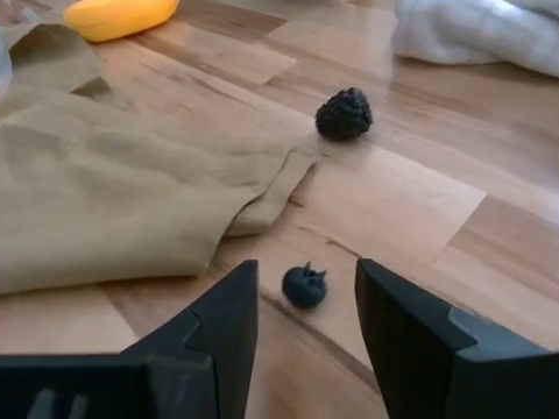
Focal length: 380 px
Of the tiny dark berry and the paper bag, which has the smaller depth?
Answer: It's the tiny dark berry.
